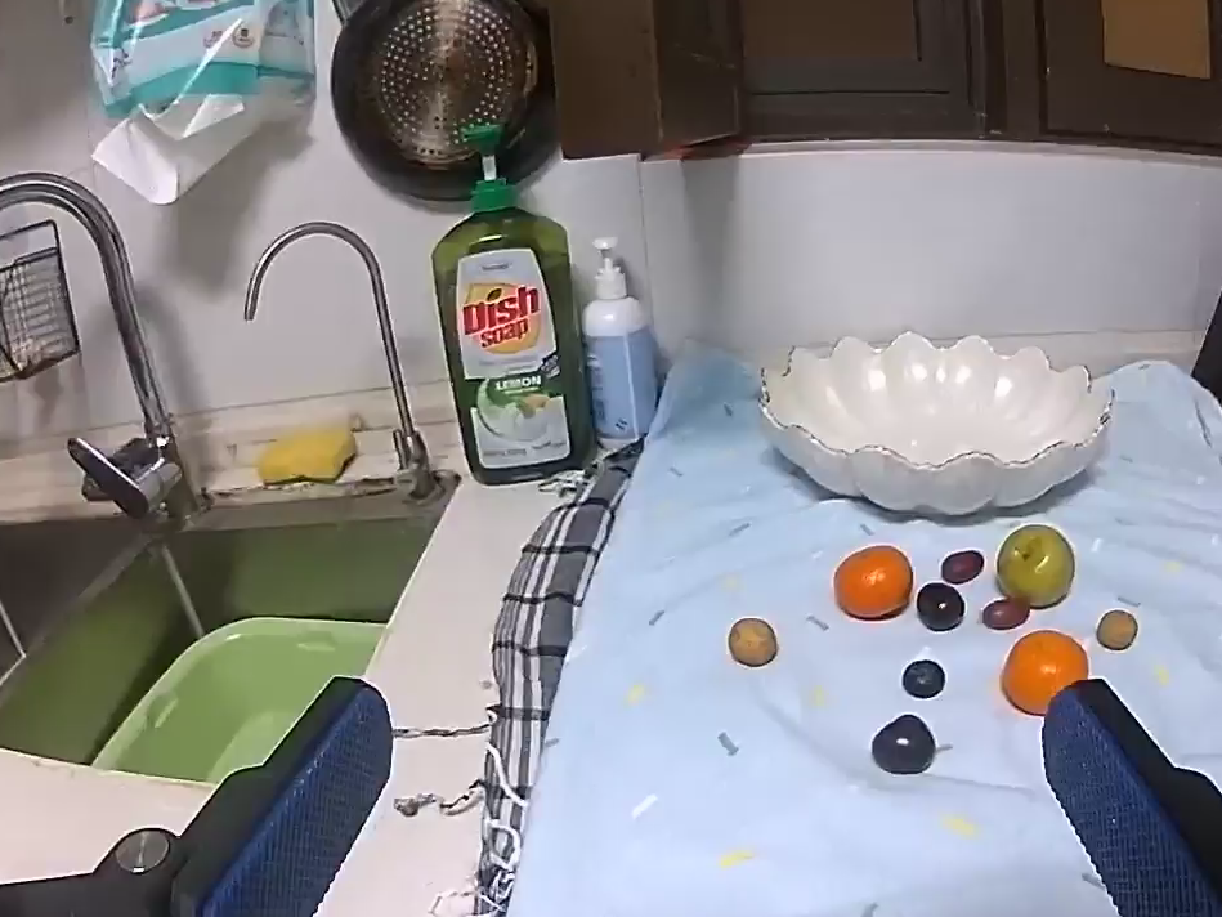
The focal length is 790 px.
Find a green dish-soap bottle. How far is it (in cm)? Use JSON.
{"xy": [501, 265], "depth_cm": 58.1}
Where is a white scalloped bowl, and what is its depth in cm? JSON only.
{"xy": [908, 428], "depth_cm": 68.2}
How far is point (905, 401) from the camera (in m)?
0.71
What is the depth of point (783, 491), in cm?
60.2
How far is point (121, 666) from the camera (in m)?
0.56
